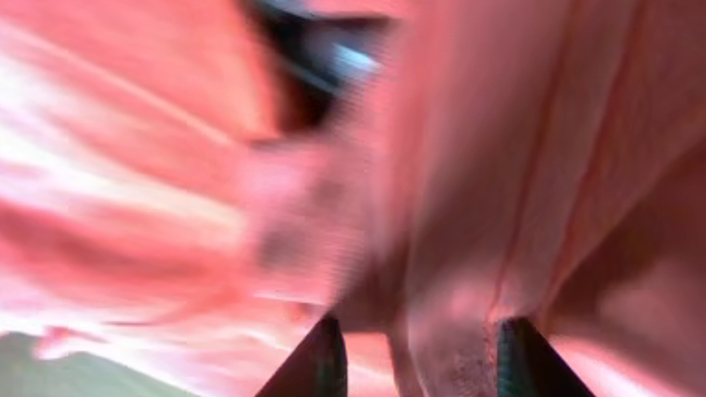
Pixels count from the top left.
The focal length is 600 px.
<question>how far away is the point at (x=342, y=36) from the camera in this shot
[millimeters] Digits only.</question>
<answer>103</answer>
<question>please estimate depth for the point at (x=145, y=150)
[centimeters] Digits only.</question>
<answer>12</answer>
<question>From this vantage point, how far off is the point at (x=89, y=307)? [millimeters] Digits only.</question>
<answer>160</answer>
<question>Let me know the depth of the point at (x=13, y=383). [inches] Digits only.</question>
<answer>11</answer>
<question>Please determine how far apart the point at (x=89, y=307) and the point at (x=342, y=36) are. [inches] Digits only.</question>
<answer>4</answer>
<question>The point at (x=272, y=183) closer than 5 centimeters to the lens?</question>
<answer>No</answer>
